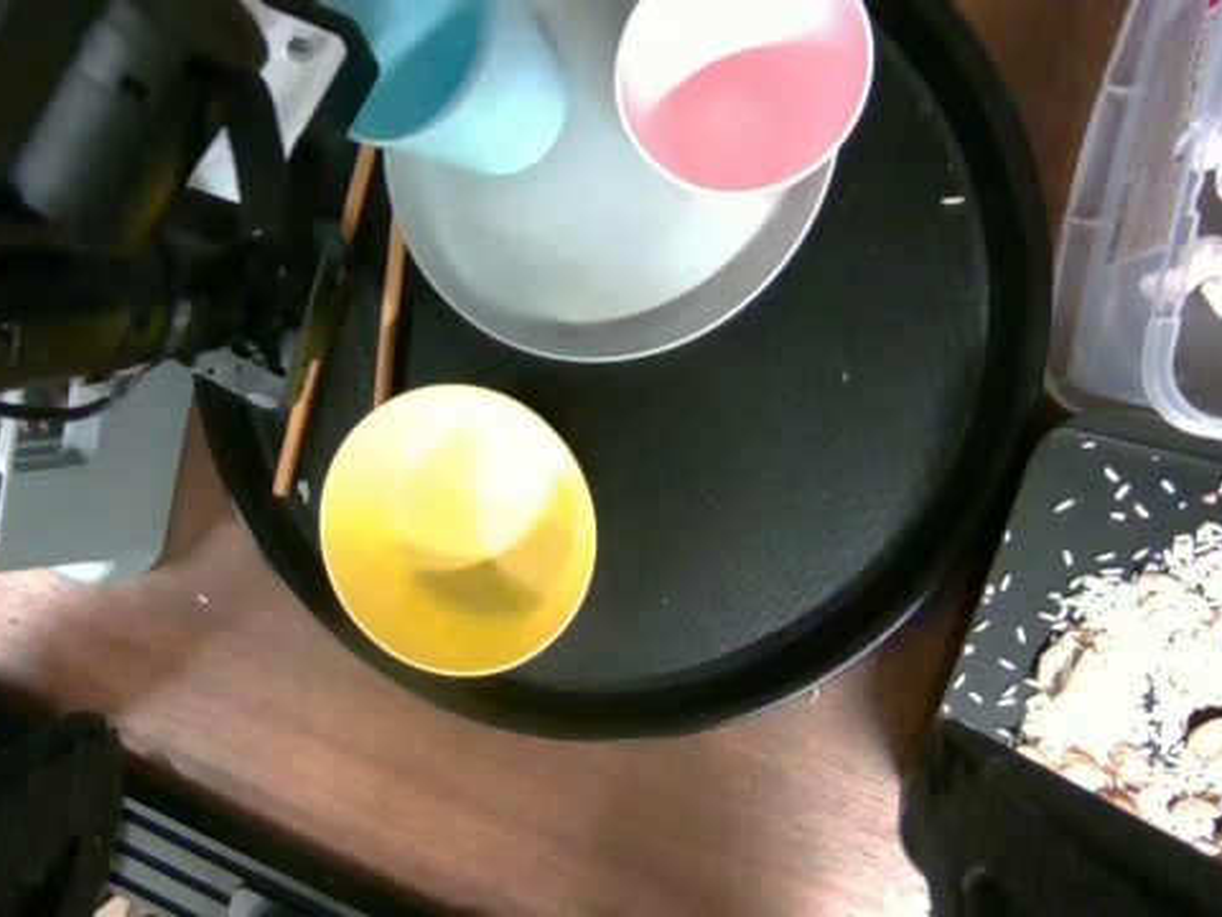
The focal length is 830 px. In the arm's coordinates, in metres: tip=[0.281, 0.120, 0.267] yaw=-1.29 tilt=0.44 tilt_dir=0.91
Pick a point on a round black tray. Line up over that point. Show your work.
Round black tray: at (798, 447)
Spot straight below the gripper: (684, 490)
Offset right in the picture ≈ 0.046 m
Offset up in the picture ≈ 0.020 m
Picture right, in the arm's axes = (cos(yaw), sin(yaw)) = (cos(-1.29), sin(-1.29)) = (0.277, -0.961)
Picture up, in the arm's axes = (-sin(yaw), cos(yaw)) = (0.961, 0.277)
Move = offset right * picture right + offset up * picture up = 0.046 * (0.277, -0.961) + 0.020 * (0.961, 0.277) = (0.032, -0.039) m
Target = tip + move = (0.281, 0.120) + (0.032, -0.039) = (0.313, 0.081) m
Length of the move = sqrt(0.032^2 + (-0.039)^2) = 0.050 m
Already lined up (within 0.02 m)? 0.050 >= 0.02, so no
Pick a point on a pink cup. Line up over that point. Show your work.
Pink cup: at (747, 72)
Spot straight below the gripper: (684, 490)
Offset right in the picture ≈ 0.023 m
Offset up in the picture ≈ 0.148 m
Picture right, in the arm's axes = (cos(yaw), sin(yaw)) = (cos(-1.29), sin(-1.29)) = (0.277, -0.961)
Picture up, in the arm's axes = (-sin(yaw), cos(yaw)) = (0.961, 0.277)
Move = offset right * picture right + offset up * picture up = 0.023 * (0.277, -0.961) + 0.148 * (0.961, 0.277) = (0.149, 0.019) m
Target = tip + move = (0.281, 0.120) + (0.149, 0.019) = (0.430, 0.139) m
Length of the move = sqrt(0.149^2 + 0.019^2) = 0.150 m
Already lined up (within 0.02 m)? 0.150 >= 0.02, so no
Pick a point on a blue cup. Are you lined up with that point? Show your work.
Blue cup: at (462, 110)
Spot straight below the gripper: (684, 490)
Offset right in the picture ≈ -0.070 m
Offset up in the picture ≈ 0.138 m
Picture right, in the arm's axes = (cos(yaw), sin(yaw)) = (cos(-1.29), sin(-1.29)) = (0.277, -0.961)
Picture up, in the arm's axes = (-sin(yaw), cos(yaw)) = (0.961, 0.277)
Move = offset right * picture right + offset up * picture up = -0.070 * (0.277, -0.961) + 0.138 * (0.961, 0.277) = (0.113, 0.105) m
Target = tip + move = (0.281, 0.120) + (0.113, 0.105) = (0.394, 0.225) m
Length of the move = sqrt(0.113^2 + 0.105^2) = 0.154 m
Lined up (within 0.02 m)? 0.154 >= 0.02, so no
